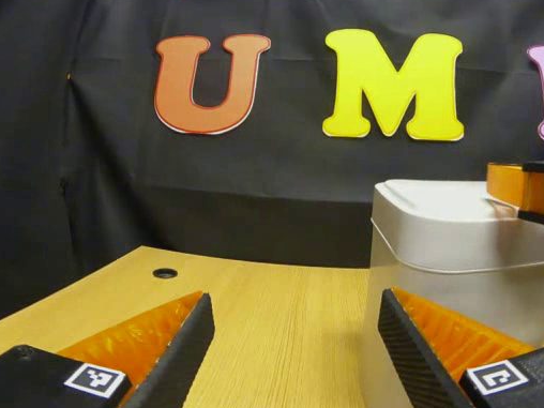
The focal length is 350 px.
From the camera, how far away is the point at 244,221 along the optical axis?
786mm

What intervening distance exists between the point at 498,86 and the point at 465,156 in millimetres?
229

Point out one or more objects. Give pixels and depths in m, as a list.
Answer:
- white plastic desktop bin [466, 277]: 0.216 m

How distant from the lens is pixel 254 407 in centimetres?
33.0

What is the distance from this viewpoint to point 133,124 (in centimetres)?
80.8

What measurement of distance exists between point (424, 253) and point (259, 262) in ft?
1.982

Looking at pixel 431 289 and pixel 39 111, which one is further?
pixel 39 111

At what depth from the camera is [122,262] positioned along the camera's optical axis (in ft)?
2.291

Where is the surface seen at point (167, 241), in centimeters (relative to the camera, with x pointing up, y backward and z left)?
(-11.3, -83.9, 26.4)

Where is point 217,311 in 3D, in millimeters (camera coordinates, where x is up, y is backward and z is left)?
(-208, -552, 93)

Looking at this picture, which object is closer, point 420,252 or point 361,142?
point 420,252

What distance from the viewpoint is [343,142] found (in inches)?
29.50

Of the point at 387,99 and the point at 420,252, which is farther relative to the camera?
the point at 387,99

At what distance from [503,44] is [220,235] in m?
0.911

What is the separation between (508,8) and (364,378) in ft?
3.324

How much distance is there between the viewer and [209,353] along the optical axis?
0.430 m

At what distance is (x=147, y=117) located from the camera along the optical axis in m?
0.803

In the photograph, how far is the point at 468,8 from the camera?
64.1 centimetres
